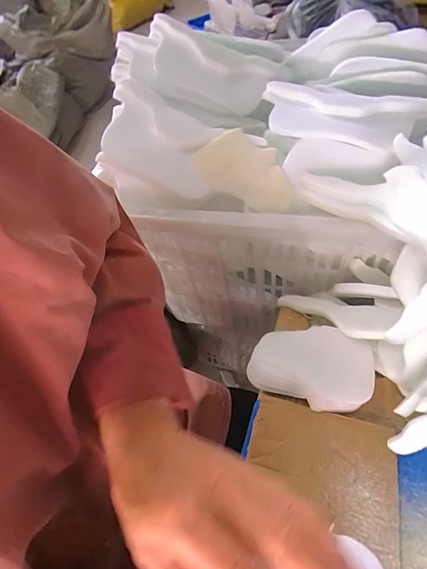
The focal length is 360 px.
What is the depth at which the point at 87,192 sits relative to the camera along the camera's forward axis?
299mm

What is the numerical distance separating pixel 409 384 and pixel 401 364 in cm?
2.4

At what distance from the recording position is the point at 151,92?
53.7 centimetres

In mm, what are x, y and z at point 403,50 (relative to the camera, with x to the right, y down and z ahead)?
(325, -401, 611)

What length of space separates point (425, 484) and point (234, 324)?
0.441 meters

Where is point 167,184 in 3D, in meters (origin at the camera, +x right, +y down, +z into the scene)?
(-0.065, -0.140, 0.500)

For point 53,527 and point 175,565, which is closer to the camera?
point 175,565

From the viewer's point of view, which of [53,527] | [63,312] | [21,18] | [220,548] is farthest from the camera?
[21,18]

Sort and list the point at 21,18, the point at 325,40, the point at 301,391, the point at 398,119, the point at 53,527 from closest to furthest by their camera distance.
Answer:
the point at 53,527, the point at 301,391, the point at 398,119, the point at 325,40, the point at 21,18

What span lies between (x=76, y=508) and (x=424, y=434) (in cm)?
35.8

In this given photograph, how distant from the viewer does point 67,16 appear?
6.844 ft

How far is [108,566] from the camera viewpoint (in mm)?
362

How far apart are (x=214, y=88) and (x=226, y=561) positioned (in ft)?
2.048

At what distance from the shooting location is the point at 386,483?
38.5 cm

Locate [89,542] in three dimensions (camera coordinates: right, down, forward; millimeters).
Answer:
(-122, 254, 352)

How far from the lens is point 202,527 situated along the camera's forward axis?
0.193 metres

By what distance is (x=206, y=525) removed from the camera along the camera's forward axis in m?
0.194

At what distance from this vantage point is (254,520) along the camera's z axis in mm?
196

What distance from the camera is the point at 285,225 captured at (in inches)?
17.79

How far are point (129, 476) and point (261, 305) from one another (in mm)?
489

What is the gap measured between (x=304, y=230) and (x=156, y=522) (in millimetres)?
349

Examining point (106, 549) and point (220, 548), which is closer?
point (220, 548)
